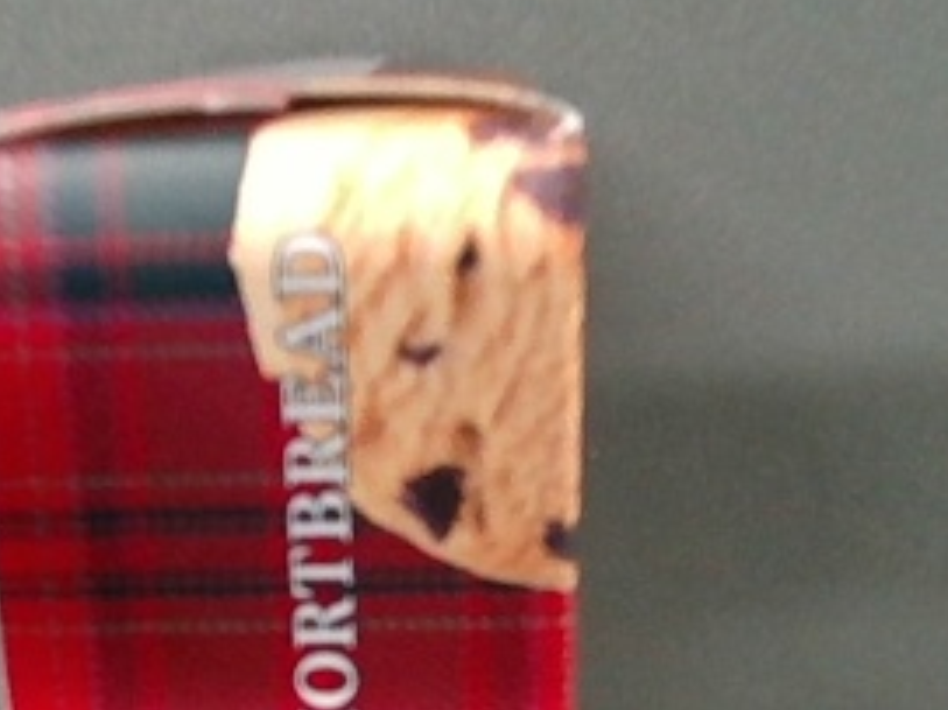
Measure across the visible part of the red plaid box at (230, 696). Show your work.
Physical span: about 5.0 cm
Edge pixels: (5, 696), (575, 696)
Apparent span = 575 - 5 = 570 px
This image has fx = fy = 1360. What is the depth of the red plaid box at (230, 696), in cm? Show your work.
Depth = focal length * physical span / apparent span = 1360 * 5.0 / 570 = 11.9 cm
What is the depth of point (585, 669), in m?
0.185
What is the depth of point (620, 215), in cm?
16.9
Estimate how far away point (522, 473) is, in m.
0.109
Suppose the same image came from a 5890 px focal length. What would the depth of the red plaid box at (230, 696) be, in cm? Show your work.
Depth = focal length * physical span / apparent span = 5890 * 5.0 / 570 = 51.7 cm
